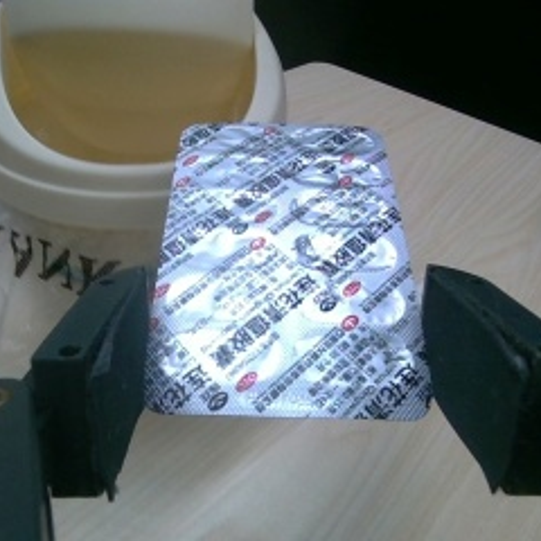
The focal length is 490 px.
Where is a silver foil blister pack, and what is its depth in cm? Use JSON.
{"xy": [287, 339], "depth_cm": 9.6}
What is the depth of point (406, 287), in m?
0.103
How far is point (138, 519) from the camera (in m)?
0.219
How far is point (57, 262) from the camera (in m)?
0.187
